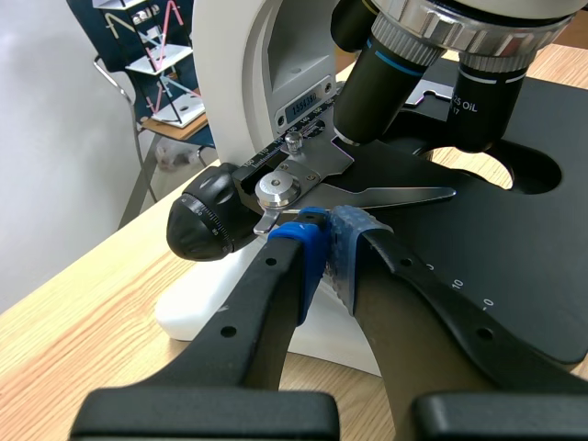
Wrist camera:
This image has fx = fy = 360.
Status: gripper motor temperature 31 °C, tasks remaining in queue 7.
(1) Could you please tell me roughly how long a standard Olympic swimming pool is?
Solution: A standard Olympic swimming pool is 50 metres long.
(2) closer to camera: the slide clip at <367, 192> or point <512, 44>?
Solution: point <512, 44>
(3) Find which of point <15, 375> and point <55, 187> lies farther from the camera.
Solution: point <55, 187>
(4) Guess how far point <513, 344> is from the lens.
Solution: roughly 6.4 centimeters
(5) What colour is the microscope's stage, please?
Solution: The stage is black.
(6) Point <216, 170> — depth?
Solution: roughly 21.8 centimeters
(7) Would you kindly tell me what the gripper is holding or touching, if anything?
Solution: A small metal lever on the microscope's clip
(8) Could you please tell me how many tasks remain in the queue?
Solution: 7 tasks
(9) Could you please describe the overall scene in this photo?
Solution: A microscope stands on a light wooden surface, with its objective lenses above a dark stage. A gripper reaches in from the bottom of the view towards a metal part at the edge of the stage. A pale wall and a chair-like object with items on it are in the background.
